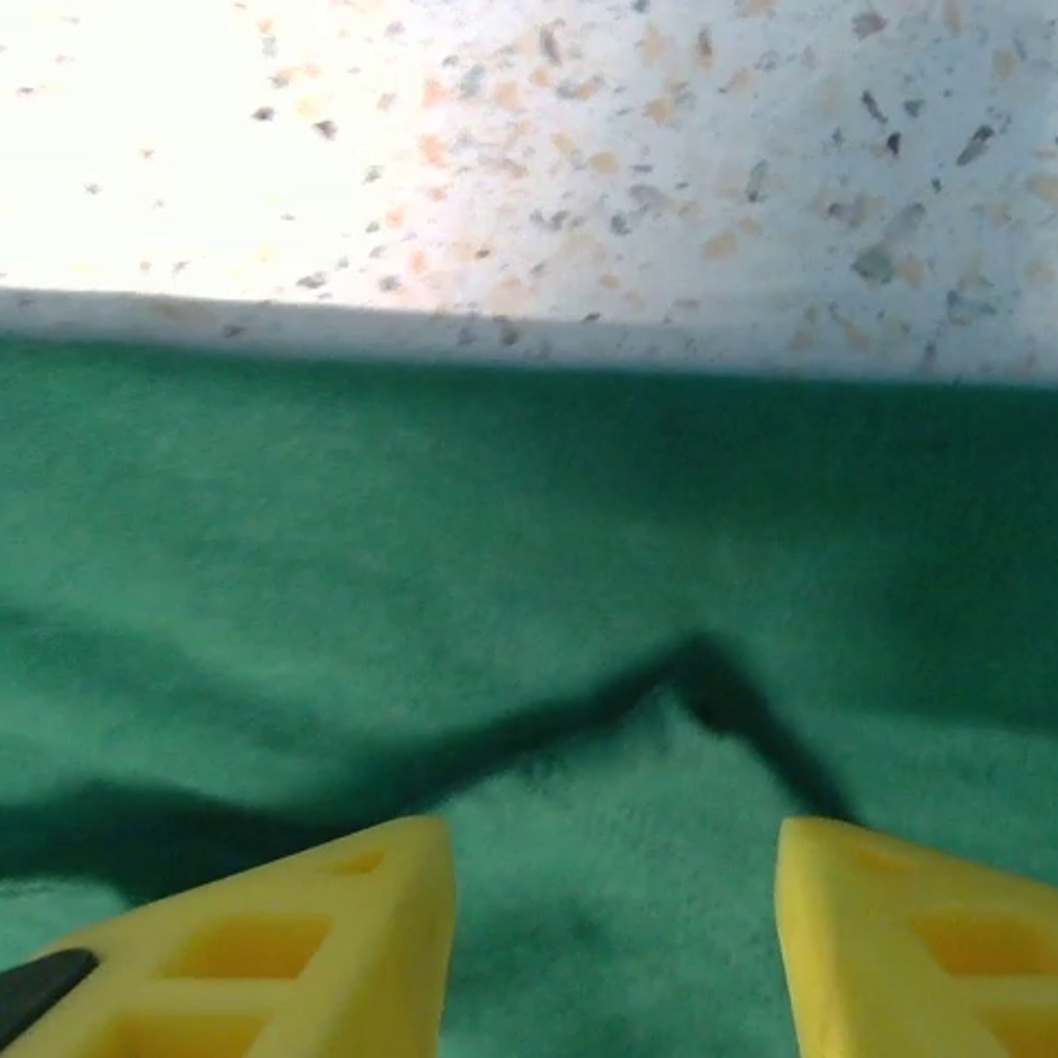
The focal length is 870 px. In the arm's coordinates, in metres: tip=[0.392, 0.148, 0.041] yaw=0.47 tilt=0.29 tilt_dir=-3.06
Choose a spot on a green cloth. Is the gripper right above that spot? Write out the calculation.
Green cloth: at (236, 607)
Going straight down, the gripper lands at: (653, 755)
Gap right in the picture ≈ -0.064 m
Gap up in the picture ≈ 0.012 m
Picture right, in the arm's axes = (cos(yaw), sin(yaw)) = (cos(0.47), sin(0.47)) = (0.892, 0.453)
Picture up, in the arm's axes = (-sin(yaw), cos(yaw)) = (-0.453, 0.892)
Move = gap right · picture right + gap up · picture up = -0.064 · (0.892, 0.453) + 0.012 · (-0.453, 0.892) = (-0.063, -0.018) m
New position = tip + move = (0.392, 0.148) + (-0.063, -0.018) = (0.329, 0.130) m
Length of the move = √((-0.063)² + (-0.018)²) = 0.066 m
Lined up (within 0.02 m)? 0.066 ≥ 0.02, so no
